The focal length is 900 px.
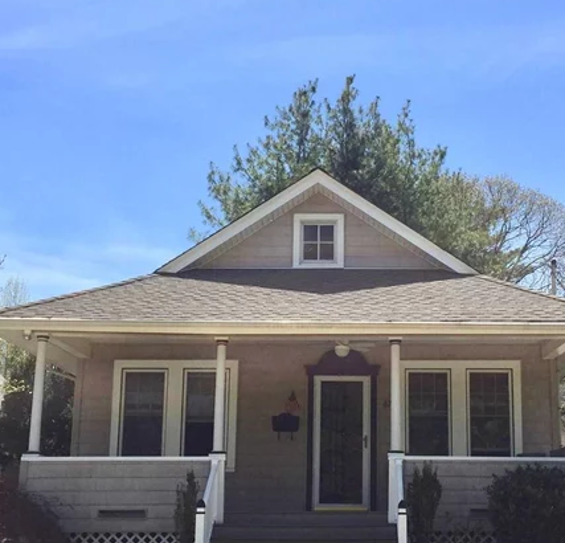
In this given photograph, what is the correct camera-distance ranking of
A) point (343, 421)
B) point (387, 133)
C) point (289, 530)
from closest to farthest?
point (289, 530) < point (343, 421) < point (387, 133)

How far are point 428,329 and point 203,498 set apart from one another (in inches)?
147

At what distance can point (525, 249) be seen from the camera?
33.4 meters

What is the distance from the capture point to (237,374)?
14.3 m

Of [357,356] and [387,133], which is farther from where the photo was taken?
[387,133]

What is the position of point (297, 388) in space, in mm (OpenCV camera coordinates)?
(230, 1854, 14249)

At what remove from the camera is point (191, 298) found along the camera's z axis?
45.8 feet

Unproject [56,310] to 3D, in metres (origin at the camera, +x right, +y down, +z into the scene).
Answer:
(-3.21, 0.57, 13.13)

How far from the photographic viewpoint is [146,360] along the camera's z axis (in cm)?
1446

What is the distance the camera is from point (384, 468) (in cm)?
1380

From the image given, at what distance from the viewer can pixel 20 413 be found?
24676mm

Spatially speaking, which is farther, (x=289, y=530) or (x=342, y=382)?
(x=342, y=382)

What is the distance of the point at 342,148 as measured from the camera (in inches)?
1074

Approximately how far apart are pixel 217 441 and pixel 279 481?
7.11 feet

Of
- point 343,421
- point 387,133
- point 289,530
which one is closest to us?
point 289,530

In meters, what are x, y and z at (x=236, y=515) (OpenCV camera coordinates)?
(-0.67, 3.52, 12.92)

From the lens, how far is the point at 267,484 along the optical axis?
45.7ft

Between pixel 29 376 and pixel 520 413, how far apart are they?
15187 millimetres

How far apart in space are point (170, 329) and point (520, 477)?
5102 mm

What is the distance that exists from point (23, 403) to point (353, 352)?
532 inches

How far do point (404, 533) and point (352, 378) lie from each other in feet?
12.3

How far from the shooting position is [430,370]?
46.1 feet

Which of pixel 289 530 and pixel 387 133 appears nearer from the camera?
pixel 289 530
